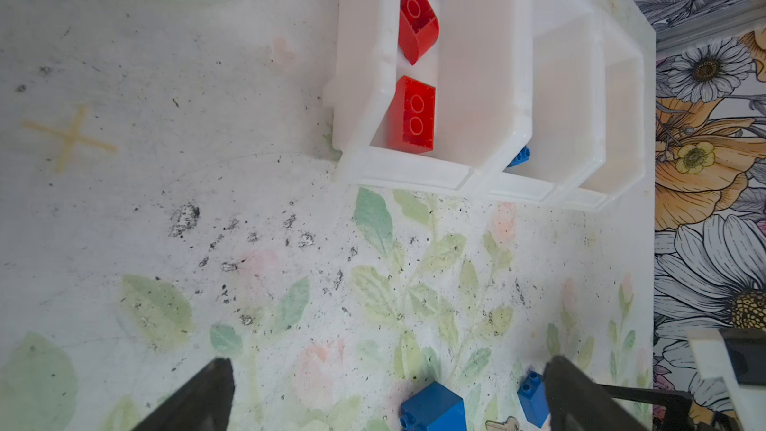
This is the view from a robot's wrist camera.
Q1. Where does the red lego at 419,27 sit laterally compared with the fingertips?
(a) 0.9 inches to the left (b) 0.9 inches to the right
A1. (b) 0.9 inches to the right

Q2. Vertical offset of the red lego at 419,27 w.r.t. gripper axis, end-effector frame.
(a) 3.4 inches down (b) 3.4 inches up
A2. (b) 3.4 inches up

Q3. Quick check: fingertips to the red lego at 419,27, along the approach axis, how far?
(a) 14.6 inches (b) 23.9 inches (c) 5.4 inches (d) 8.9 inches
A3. (d) 8.9 inches

